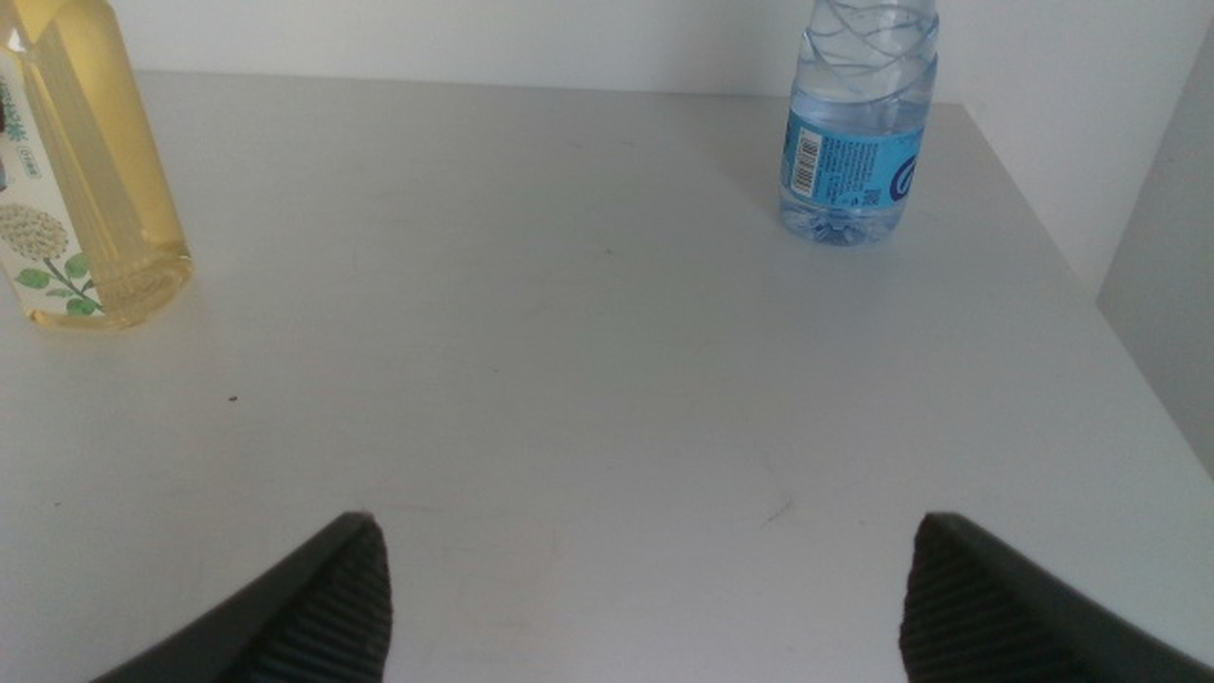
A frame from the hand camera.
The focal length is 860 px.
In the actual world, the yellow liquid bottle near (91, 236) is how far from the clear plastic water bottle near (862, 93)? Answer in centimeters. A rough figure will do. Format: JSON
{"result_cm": 34}

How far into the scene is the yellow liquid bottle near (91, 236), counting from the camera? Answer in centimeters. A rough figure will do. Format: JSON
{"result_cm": 36}

